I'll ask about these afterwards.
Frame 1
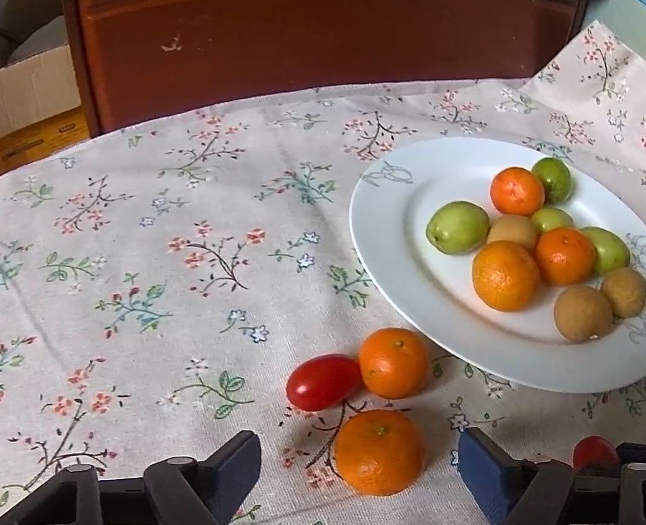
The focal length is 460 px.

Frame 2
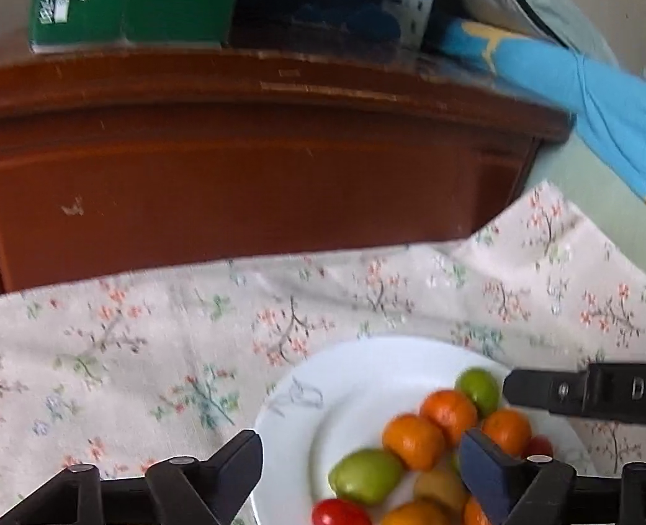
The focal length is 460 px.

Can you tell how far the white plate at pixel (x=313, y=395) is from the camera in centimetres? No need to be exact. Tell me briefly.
It's about 25 centimeters away.
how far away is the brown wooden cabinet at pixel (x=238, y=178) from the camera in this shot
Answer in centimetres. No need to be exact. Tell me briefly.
Somewhere near 30 centimeters.
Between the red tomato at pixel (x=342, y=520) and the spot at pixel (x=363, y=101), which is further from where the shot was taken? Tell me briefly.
Farther: the spot at pixel (x=363, y=101)
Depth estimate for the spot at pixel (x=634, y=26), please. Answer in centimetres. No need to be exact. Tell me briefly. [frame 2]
Around 79 centimeters.
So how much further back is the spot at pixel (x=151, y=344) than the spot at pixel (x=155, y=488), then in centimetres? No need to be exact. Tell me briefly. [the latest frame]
Roughly 19 centimeters farther from the camera.
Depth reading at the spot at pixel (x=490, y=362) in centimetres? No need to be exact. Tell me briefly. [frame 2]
I'd estimate 30 centimeters.
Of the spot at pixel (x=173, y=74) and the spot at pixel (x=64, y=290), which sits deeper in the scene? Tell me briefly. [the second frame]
It's the spot at pixel (x=64, y=290).
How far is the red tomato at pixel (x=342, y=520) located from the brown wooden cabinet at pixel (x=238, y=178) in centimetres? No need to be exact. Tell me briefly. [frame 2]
That's roughly 22 centimeters.
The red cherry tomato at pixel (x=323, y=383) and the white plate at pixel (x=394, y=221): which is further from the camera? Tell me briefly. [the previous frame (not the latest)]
The white plate is deeper.
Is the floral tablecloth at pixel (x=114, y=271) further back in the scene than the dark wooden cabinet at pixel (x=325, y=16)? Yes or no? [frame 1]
No.
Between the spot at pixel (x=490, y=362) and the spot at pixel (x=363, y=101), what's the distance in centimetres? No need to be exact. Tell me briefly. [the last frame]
Somewhere around 19 centimeters.
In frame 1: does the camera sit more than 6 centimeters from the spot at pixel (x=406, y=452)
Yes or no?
Yes.
